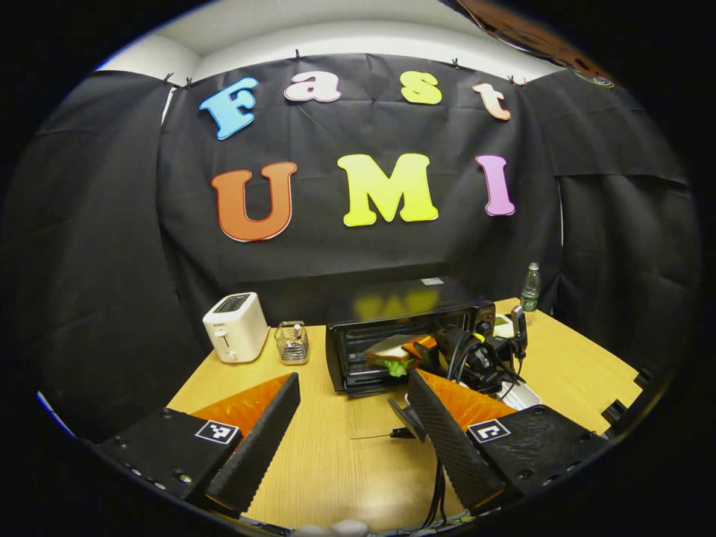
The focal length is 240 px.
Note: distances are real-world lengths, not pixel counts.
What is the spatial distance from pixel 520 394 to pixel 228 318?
0.660m

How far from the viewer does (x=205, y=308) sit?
75.2 centimetres

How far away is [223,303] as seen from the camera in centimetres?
57.7

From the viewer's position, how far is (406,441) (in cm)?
28.9

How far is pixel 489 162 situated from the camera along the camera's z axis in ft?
2.463

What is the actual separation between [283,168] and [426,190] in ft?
1.615

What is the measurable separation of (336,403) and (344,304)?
232 mm

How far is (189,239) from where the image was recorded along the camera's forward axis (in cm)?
68.3

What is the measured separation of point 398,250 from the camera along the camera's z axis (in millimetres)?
776

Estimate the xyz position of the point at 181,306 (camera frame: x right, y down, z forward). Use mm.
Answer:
(-663, 156, 703)

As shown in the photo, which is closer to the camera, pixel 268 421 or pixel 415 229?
pixel 268 421

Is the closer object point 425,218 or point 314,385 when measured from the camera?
point 314,385

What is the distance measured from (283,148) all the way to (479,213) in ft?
2.454

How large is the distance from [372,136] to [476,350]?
2.610 ft

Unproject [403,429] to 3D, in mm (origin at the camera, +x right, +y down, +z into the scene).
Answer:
(76, 297, 297)

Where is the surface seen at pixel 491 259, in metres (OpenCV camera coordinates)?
(0.525, -0.041, 0.828)

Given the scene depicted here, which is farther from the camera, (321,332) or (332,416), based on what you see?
(321,332)

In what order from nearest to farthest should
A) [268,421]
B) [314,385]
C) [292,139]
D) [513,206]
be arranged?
[268,421] < [314,385] < [292,139] < [513,206]

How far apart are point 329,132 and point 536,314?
1.005 meters

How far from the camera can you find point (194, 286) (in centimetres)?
73.0

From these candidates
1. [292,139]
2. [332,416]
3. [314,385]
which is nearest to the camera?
[332,416]

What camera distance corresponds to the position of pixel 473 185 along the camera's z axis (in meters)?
0.769

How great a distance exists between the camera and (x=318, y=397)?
41.9cm
